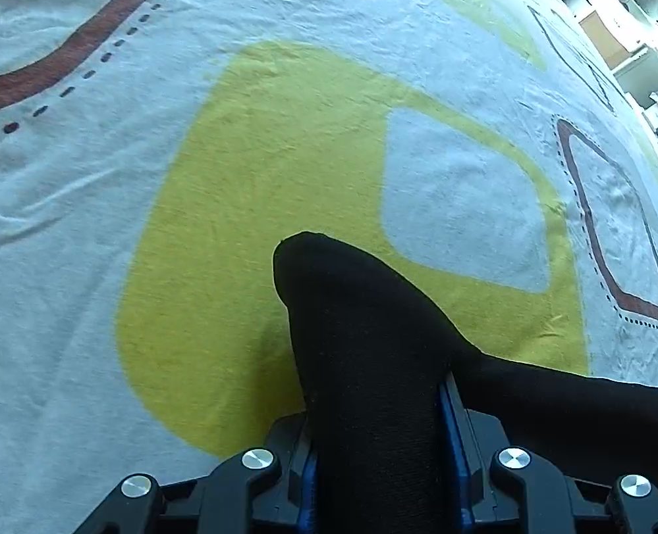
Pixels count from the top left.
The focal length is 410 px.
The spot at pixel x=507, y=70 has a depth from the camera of 13.5 in.
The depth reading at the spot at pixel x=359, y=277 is 4.2 in.
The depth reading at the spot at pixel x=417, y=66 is 9.6 in.
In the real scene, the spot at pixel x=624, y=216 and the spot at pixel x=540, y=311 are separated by 10.6 in, point to point.
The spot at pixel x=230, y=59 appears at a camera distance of 6.5 in.
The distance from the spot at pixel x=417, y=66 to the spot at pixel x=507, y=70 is 6.5 in.
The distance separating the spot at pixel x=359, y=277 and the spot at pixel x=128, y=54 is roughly 5.4 in.
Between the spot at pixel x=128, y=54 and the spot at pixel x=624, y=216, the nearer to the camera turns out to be the spot at pixel x=128, y=54.
